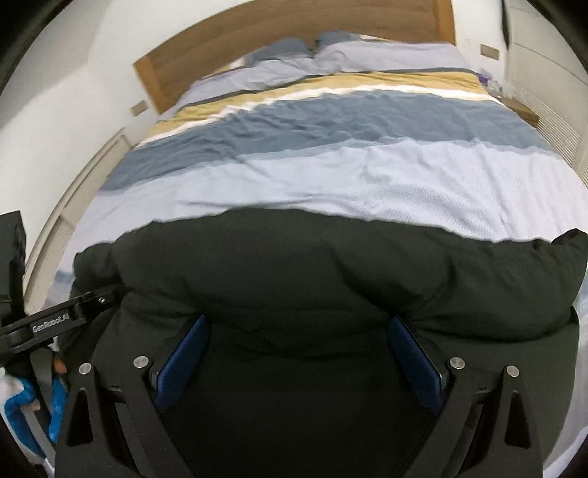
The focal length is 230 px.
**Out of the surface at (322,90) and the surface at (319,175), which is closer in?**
The surface at (319,175)

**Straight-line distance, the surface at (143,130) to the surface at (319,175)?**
67.2 in

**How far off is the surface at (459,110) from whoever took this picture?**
15.4 in

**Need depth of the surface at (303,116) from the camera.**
18.1 in

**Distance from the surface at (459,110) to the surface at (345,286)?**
24.6 in

